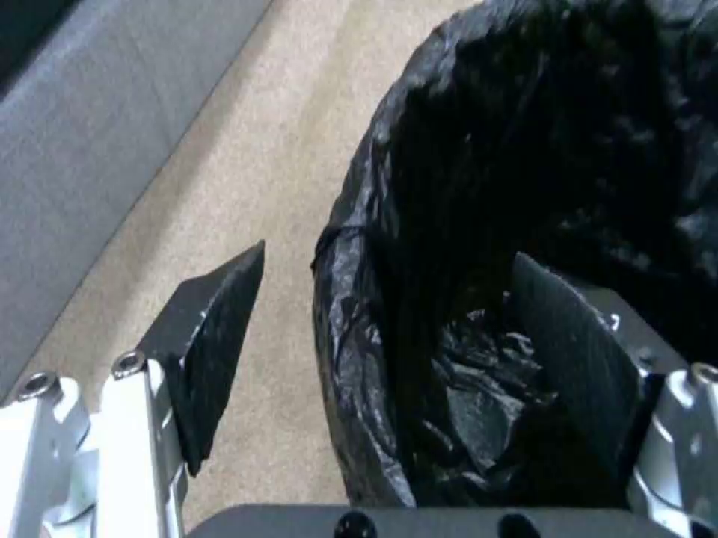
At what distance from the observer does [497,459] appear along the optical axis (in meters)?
0.34

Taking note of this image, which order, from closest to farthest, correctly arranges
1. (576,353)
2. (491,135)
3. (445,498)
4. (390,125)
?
(576,353), (390,125), (491,135), (445,498)

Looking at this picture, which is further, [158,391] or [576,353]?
[576,353]

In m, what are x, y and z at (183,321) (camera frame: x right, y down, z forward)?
(-0.046, 0.011, 0.097)

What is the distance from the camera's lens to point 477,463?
34.5 centimetres

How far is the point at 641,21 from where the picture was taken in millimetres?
188

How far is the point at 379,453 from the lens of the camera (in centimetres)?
11.2

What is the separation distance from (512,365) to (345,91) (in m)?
0.38

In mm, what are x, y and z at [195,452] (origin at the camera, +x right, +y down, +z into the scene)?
(-42, 36, 95)

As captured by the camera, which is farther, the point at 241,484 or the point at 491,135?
the point at 241,484

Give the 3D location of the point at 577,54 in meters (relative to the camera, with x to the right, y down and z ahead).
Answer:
(0.125, -0.091, 0.205)

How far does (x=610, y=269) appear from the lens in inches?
10.70

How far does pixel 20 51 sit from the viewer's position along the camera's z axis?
0.31m

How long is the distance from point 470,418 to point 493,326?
78 mm

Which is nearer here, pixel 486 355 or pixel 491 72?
pixel 491 72

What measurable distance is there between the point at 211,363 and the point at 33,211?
0.39 m

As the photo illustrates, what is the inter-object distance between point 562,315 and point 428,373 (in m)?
0.26

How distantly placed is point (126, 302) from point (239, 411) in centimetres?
18.1

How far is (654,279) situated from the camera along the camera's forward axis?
0.819 ft

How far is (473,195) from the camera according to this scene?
26.3 cm

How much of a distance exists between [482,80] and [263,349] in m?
0.31

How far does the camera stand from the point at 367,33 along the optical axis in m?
0.60

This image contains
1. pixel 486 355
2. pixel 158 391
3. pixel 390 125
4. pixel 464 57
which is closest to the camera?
pixel 158 391
